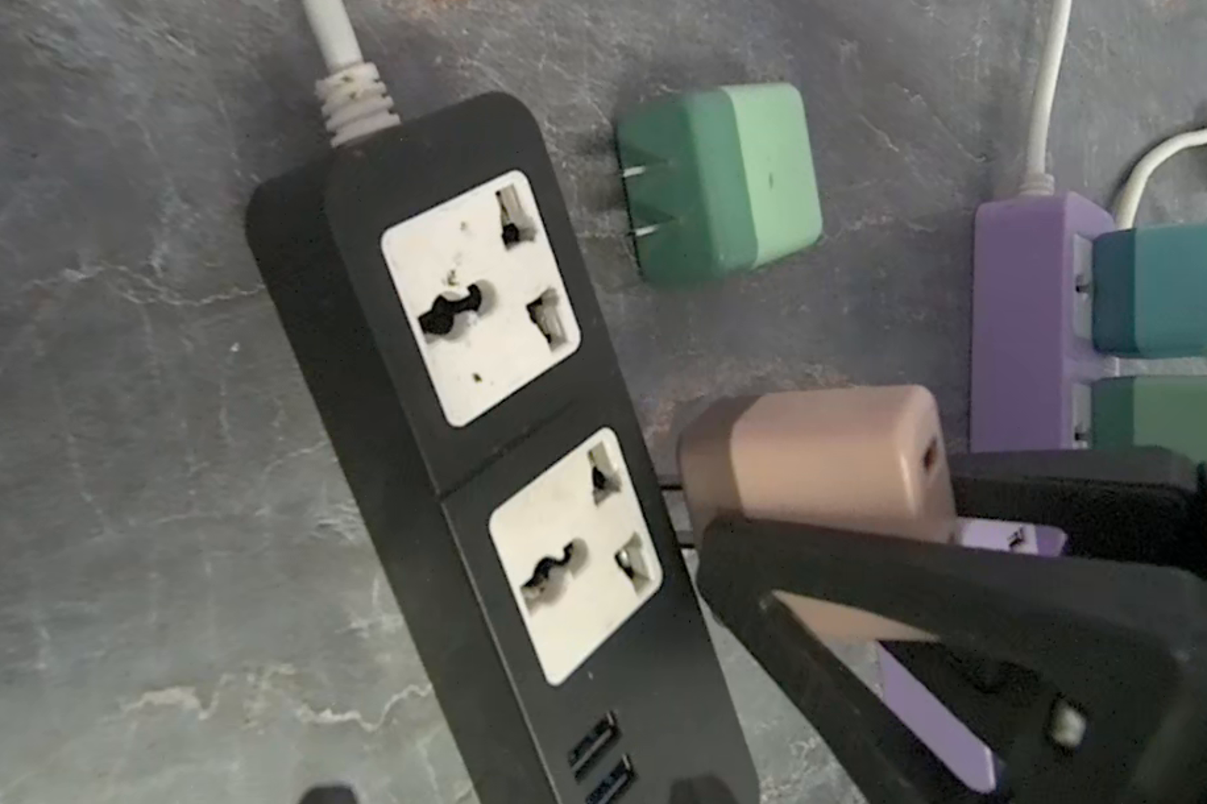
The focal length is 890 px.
**How wide is the green plug at (714,149) where the fingers would close on it (millimetres)? A rough figure will do.**
50

**Along the viewing direction, how far away is the black power strip (millimetres)? A rough figure will do.**
151

